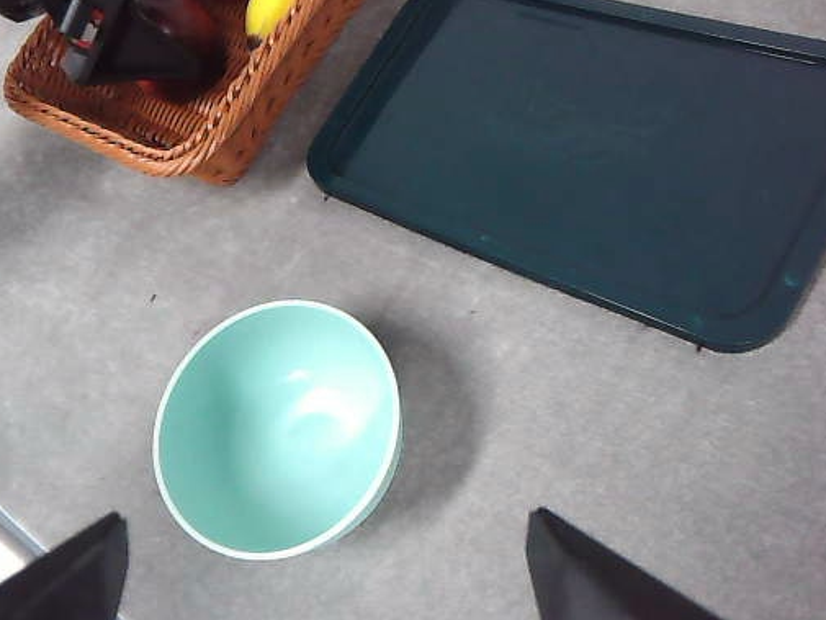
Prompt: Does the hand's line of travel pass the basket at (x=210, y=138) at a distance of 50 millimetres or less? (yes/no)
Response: No.

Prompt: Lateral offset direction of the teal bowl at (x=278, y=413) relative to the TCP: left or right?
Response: Left.

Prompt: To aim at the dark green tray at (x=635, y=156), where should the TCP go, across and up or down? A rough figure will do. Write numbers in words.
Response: Right: one hundred fifty-three millimetres; up: thirty-two millimetres.

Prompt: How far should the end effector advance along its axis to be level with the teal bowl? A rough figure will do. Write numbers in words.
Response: Two hundred forty-six millimetres.

